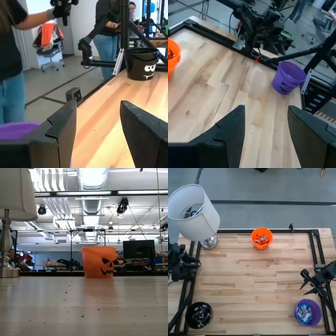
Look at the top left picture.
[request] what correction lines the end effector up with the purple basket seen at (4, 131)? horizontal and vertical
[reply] left: 12.8 centimetres; down: 8.3 centimetres
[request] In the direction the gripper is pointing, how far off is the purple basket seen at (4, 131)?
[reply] 8.0 centimetres
